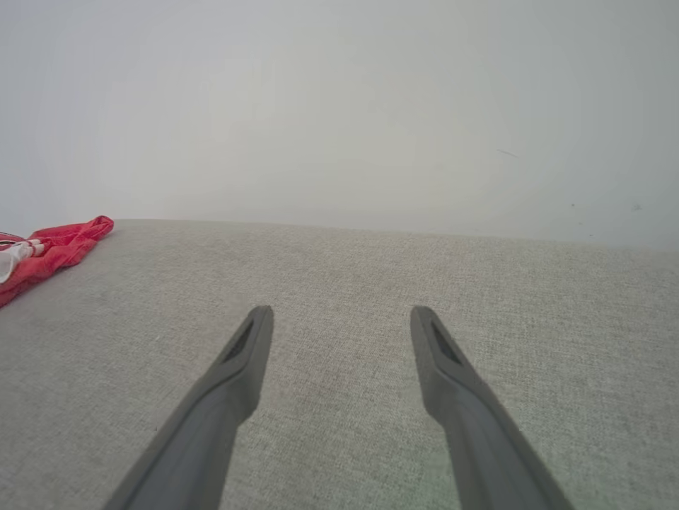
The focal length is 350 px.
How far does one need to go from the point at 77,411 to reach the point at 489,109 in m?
0.448

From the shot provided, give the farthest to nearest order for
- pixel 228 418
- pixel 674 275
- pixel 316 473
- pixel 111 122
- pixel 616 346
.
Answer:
pixel 111 122
pixel 674 275
pixel 616 346
pixel 316 473
pixel 228 418

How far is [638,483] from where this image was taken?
12.4 centimetres

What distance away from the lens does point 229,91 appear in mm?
482

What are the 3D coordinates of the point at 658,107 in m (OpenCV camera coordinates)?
(0.317, -0.147, 0.334)

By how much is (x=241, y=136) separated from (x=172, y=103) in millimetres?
123

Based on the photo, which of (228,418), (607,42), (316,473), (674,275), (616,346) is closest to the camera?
(228,418)

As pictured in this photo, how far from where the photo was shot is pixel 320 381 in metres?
0.181

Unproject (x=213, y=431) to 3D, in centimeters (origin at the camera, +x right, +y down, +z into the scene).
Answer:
(-2.6, 3.7, 7.1)

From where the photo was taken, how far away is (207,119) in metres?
0.515

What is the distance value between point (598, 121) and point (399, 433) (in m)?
0.387

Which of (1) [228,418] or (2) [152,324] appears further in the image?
(2) [152,324]

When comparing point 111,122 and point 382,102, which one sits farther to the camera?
point 111,122

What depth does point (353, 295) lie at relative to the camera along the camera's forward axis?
241mm

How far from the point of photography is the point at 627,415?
0.146 meters

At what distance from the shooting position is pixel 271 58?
441 millimetres

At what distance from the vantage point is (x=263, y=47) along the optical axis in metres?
0.438

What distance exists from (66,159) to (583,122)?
33.17 inches

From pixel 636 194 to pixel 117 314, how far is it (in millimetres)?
522

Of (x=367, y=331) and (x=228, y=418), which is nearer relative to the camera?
(x=228, y=418)

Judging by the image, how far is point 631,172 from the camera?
37.0 centimetres

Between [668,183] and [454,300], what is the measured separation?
1.076 ft

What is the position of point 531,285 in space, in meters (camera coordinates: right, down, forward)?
(0.128, 0.021, 0.232)
